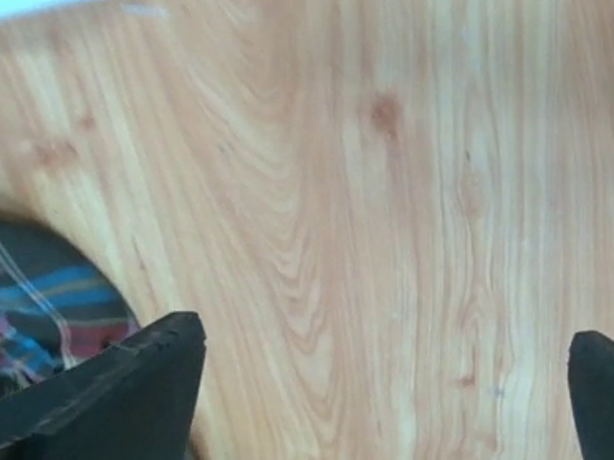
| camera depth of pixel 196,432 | 421mm |
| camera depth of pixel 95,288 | 375mm |
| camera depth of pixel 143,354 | 121mm |
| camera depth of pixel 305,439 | 386mm |
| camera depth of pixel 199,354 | 157mm |
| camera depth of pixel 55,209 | 370mm |
